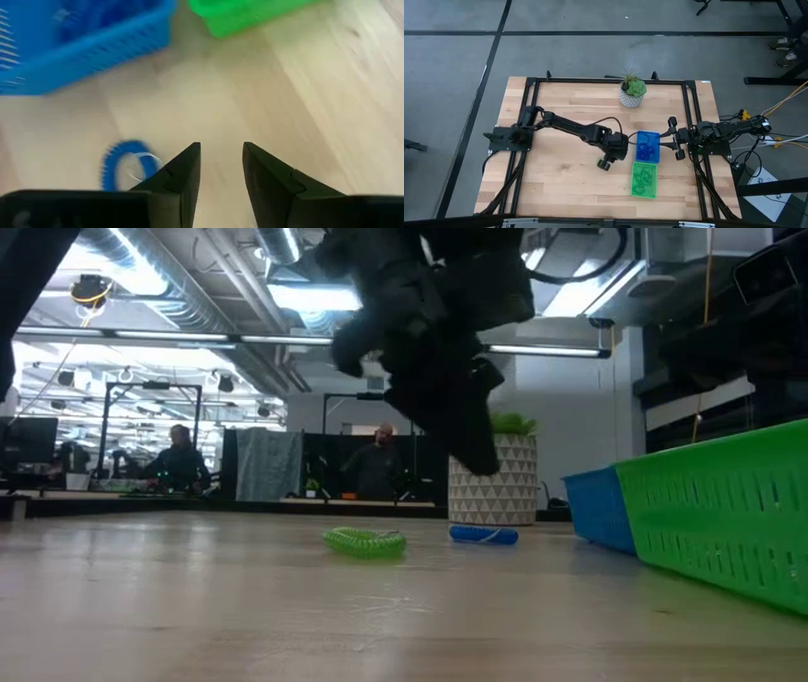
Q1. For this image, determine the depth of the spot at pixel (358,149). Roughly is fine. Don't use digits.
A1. one hundred fifty-three millimetres

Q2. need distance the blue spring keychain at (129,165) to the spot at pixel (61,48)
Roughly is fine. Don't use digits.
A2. ninety-four millimetres

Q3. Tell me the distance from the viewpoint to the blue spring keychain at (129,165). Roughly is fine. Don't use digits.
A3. one hundred sixty-three millimetres

